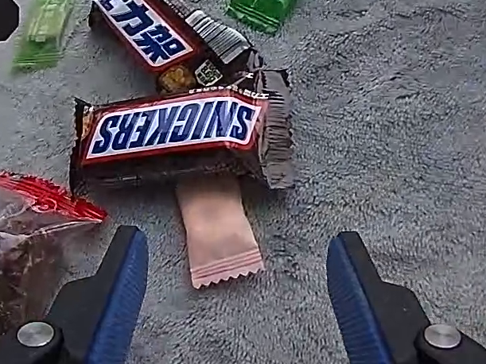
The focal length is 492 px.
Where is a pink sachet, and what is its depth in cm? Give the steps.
Position in the image: (221, 244)
Edge pixels: (185, 235), (248, 220)
Span in pixels = √((248 − 185)² + (235 − 220)²) = 65 px
Actual span ≈ 2.1 cm
Depth = focal length × actual span ÷ span in pixels = 492 × 2.1 ÷ 65 = 15.9 cm
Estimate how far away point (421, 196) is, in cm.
14.6
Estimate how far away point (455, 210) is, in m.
0.141
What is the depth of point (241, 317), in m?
0.139
